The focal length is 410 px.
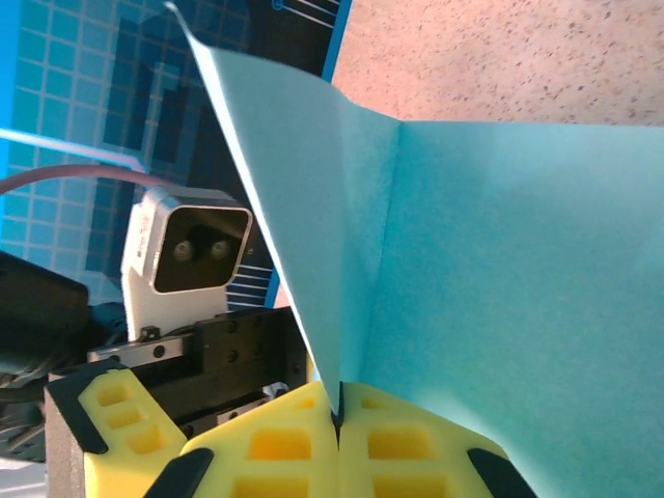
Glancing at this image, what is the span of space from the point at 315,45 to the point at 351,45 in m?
0.118

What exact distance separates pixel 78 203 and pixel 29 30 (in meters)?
0.230

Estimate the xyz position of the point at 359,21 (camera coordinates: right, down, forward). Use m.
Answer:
(0.035, -0.317, 0.551)

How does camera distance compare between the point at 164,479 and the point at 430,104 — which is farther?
the point at 430,104

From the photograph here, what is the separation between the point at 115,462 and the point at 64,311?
13.3cm

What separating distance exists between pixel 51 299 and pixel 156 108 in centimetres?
47.7

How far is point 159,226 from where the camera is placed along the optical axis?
16.5 cm

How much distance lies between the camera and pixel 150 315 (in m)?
0.192

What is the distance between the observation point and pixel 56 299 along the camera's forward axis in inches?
8.25

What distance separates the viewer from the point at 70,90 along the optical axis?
55.8 centimetres

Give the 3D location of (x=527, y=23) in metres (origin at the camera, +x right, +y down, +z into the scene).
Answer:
(0.135, -0.160, 0.280)

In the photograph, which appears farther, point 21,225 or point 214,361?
point 21,225

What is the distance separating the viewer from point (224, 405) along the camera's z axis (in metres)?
0.207

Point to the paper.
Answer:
(499, 259)

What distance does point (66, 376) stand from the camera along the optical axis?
134 mm

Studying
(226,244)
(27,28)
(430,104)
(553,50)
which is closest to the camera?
(226,244)

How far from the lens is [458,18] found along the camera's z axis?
1.158ft

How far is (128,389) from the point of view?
5.36 inches
